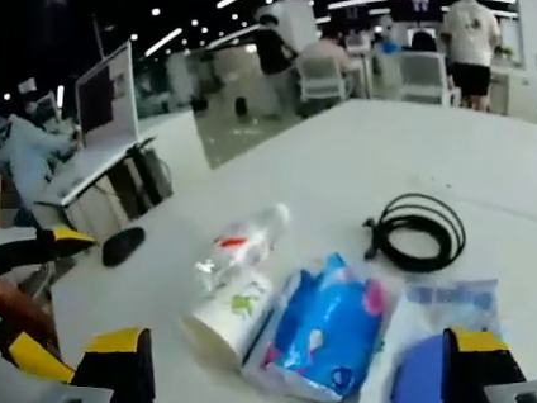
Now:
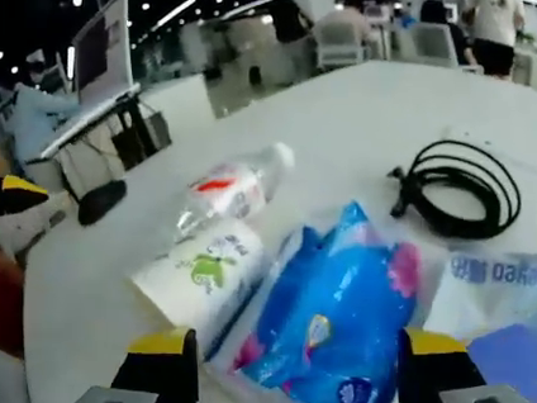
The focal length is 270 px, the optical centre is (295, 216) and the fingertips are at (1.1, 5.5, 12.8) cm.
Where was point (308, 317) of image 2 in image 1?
[308, 331]
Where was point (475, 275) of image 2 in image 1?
[424, 299]
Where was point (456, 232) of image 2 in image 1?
[414, 267]
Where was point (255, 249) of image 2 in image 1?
[269, 288]
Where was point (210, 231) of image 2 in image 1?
[239, 278]
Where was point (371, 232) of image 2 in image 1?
[349, 273]
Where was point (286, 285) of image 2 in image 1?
[292, 311]
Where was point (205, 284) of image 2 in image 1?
[242, 314]
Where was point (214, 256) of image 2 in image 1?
[244, 296]
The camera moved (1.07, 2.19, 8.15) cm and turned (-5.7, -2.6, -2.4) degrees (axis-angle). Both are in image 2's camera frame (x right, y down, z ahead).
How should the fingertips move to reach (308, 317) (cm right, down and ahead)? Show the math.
Match in image 1: (308, 331)
Lens distortion: too large to triangulate
Depth by eye ≈ 12.5 cm
Right of the camera ≈ 0.6 cm
Down from the camera ≈ 4.9 cm
Offset = (right, down, depth) - fingertips = (0.6, 4.9, 12.5) - (1.1, 5.5, 12.8) = (-0.5, -0.6, -0.3) cm
Between the fingers? yes
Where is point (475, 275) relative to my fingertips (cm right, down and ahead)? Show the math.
Match in image 1: (424, 299)
Lens distortion: too large to triangulate
Depth by eye ≈ 14.5 cm
Right of the camera ≈ 11.9 cm
Down from the camera ≈ 3.9 cm
Offset = (right, down, depth) - fingertips = (11.9, 3.9, 14.5) - (1.1, 5.5, 12.8) = (10.8, -1.6, 1.7) cm
Between the fingers? no
